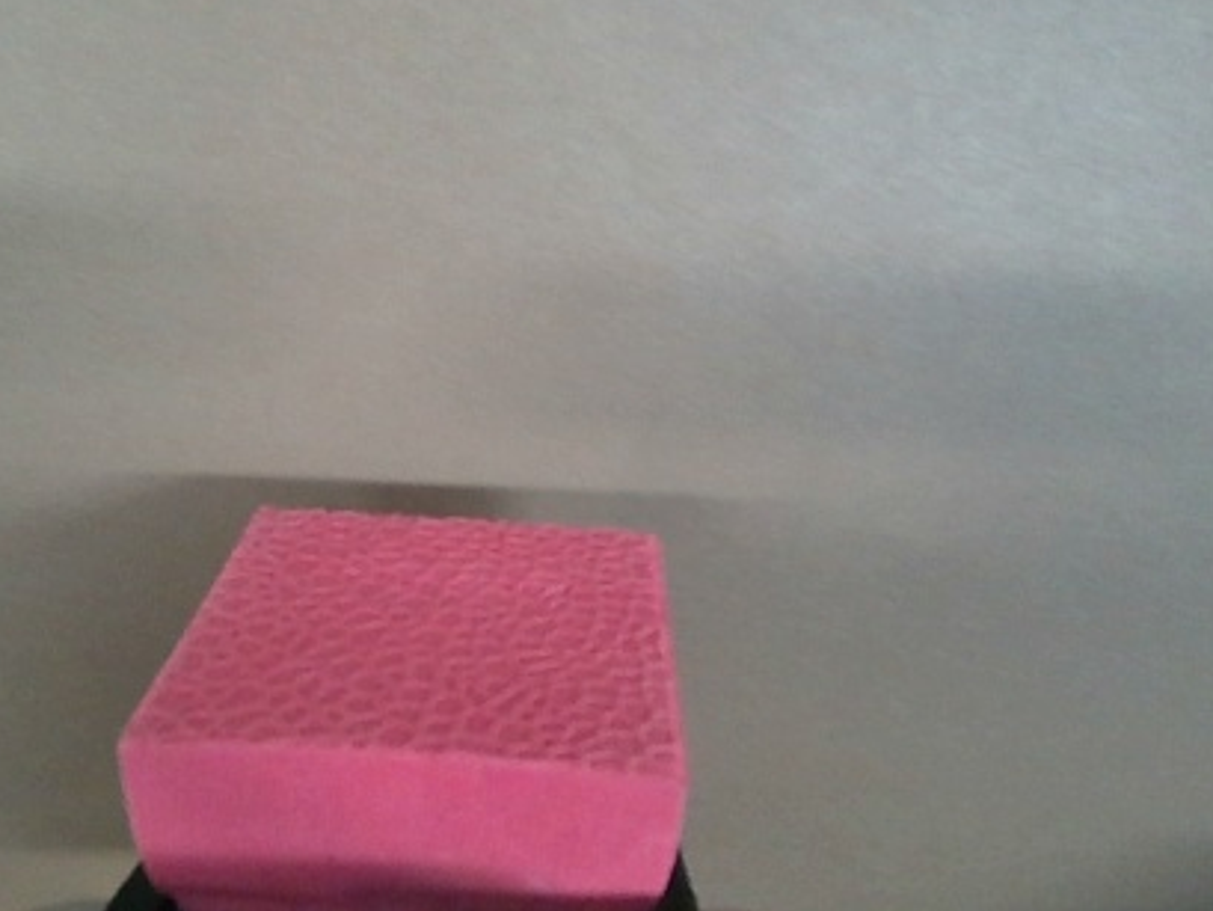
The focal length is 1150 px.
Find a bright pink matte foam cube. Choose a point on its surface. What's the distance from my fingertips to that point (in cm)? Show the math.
Where the fingertips would meet: pixel (423, 886), depth ≈ 16.4 cm
Bright pink matte foam cube: pixel (404, 749), depth ≈ 11.8 cm
Forward = object depth − fingertip depth = 11.8 − 16.4 = -4.6 cm
Right of the fingertips ≈ 0.1 cm
Down from the fingertips ≈ -3.2 cm
Straight-line distance = √(forward² + right² + down²) = √((-4.6)² + 0.1² + (-3.2)²) = 5.6 cm
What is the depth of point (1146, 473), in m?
0.228
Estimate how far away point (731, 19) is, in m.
0.200
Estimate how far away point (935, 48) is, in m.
0.205
